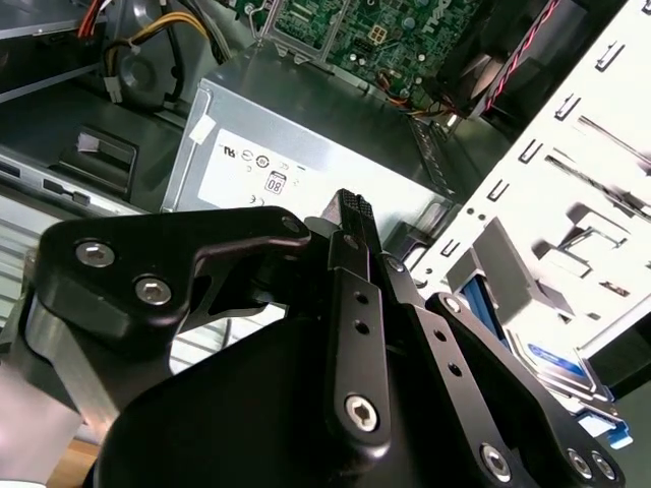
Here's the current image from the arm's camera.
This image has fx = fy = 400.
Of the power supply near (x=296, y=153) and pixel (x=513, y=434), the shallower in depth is pixel (x=513, y=434).
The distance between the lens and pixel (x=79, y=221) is 8 cm.
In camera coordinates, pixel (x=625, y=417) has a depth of 164 cm.
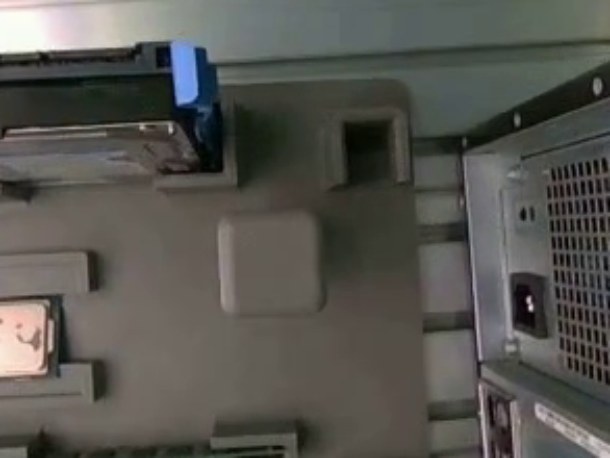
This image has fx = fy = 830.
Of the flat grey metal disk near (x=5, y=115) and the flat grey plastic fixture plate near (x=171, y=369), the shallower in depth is the flat grey metal disk.
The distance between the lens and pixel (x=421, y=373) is 37 cm.
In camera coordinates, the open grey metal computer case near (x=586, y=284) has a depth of 29 cm.
